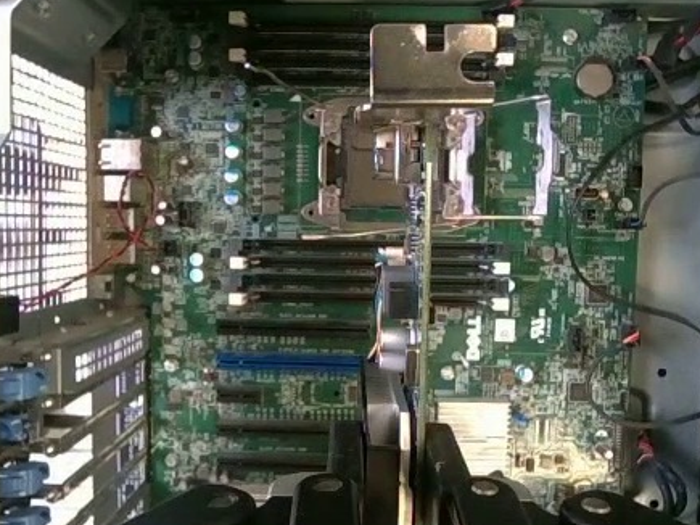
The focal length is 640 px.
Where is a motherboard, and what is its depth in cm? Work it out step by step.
Position in the image: (350, 224)
Edges: (139, 246), (636, 260)
Size in pixels = sqrt((636 - 139)^2 + (260 - 246)^2) = 497 px
True size ≈ 28.8 cm
Distance from the camera = focal length * true size / size in pixels = 640 * 28.8 / 497 = 37.1 cm
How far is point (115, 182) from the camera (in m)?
0.344
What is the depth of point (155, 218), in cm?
36.9
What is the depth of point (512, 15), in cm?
34.9
